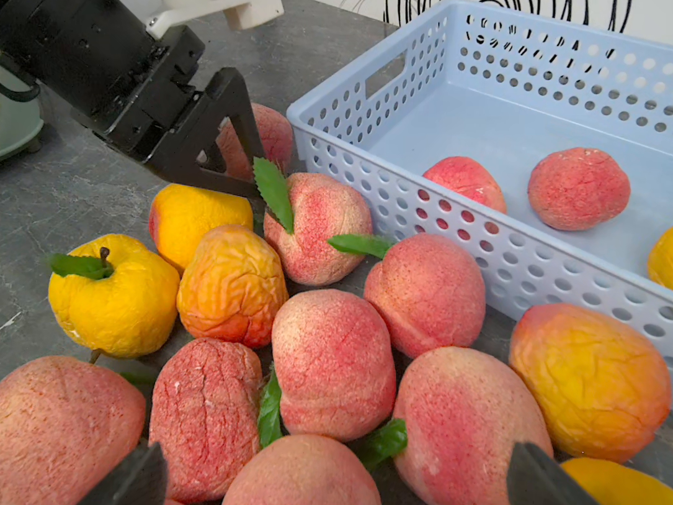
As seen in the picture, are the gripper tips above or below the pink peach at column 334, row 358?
below

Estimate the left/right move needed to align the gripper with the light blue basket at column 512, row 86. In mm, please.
right 178 millimetres

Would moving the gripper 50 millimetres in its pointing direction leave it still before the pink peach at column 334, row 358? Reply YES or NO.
YES

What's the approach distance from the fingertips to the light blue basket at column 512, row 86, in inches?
15 inches

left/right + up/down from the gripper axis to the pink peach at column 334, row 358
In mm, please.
left 2 millimetres and down 50 millimetres

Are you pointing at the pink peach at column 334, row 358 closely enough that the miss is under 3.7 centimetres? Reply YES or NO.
NO

